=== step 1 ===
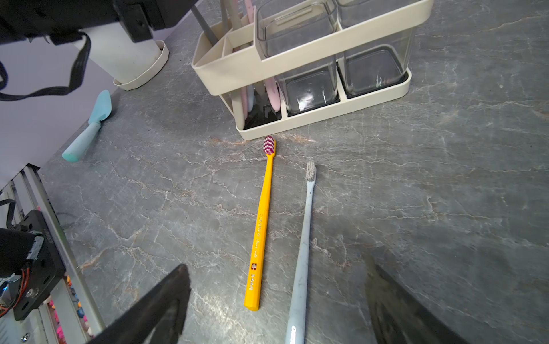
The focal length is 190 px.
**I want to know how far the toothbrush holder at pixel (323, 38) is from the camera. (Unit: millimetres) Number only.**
177

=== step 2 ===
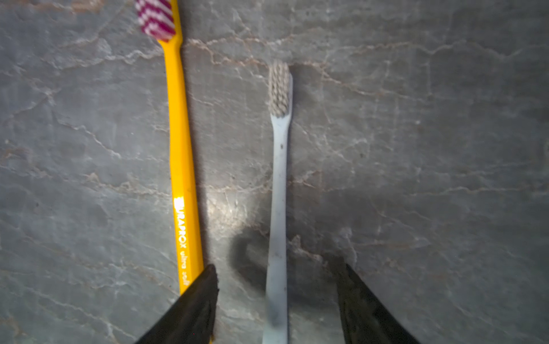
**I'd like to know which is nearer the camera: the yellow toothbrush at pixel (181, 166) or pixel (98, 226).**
yellow toothbrush at pixel (181, 166)

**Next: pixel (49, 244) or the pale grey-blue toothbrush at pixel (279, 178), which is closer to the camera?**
pale grey-blue toothbrush at pixel (279, 178)

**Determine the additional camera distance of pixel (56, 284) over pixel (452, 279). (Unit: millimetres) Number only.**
42

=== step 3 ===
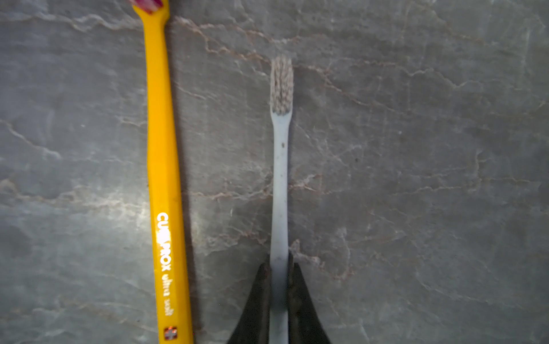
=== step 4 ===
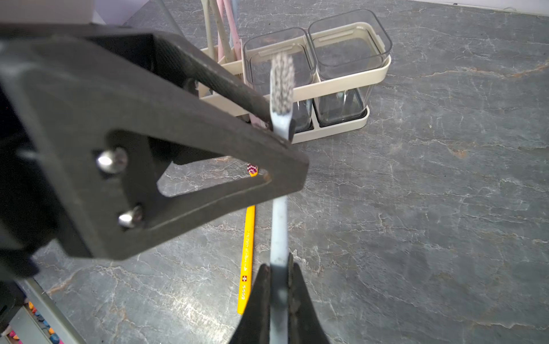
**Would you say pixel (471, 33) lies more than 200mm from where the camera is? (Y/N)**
Y.

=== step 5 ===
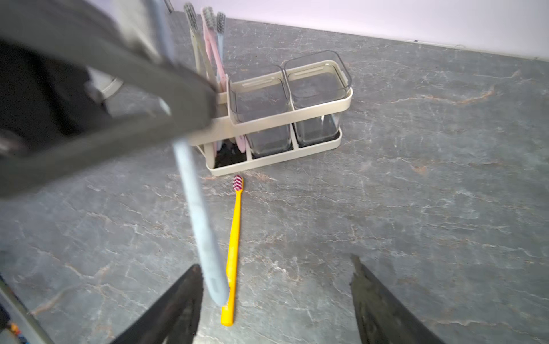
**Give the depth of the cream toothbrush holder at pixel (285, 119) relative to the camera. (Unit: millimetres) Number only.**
249

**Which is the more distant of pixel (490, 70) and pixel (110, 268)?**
pixel (490, 70)

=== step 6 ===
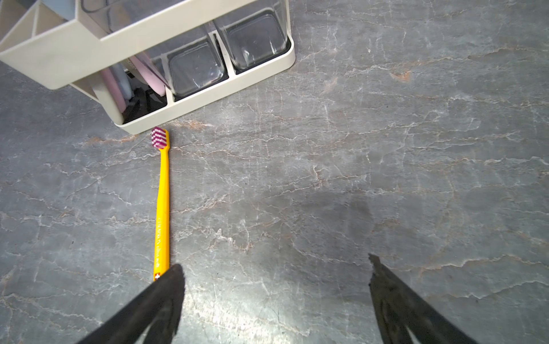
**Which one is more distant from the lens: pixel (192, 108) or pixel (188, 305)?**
pixel (192, 108)

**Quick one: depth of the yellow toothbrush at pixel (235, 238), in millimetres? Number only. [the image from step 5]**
267

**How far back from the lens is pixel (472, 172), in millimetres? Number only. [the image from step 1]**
178

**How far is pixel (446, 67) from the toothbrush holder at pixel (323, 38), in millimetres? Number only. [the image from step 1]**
176

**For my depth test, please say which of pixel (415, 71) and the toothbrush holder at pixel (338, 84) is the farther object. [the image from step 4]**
pixel (415, 71)

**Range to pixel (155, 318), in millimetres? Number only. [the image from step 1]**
74

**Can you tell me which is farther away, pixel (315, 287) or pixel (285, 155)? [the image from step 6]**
pixel (285, 155)

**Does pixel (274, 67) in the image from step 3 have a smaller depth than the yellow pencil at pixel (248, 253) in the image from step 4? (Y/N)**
Y.

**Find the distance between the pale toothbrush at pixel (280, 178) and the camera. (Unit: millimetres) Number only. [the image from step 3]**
91

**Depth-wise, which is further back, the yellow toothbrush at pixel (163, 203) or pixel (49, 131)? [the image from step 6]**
pixel (49, 131)

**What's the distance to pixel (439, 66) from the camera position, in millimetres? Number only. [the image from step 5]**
383

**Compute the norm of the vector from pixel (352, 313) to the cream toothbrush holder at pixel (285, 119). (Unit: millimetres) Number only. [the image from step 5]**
228

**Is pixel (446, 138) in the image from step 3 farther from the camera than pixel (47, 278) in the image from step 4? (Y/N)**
N.

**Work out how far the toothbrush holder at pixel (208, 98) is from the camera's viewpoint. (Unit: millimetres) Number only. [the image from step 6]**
229

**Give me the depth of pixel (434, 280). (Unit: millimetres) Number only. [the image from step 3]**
111

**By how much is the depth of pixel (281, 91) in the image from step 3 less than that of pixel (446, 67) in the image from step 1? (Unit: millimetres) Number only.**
150

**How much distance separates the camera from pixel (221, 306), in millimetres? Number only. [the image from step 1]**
194

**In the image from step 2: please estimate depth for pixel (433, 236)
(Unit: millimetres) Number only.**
88

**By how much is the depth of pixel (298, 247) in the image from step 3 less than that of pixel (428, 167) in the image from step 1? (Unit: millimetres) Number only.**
93

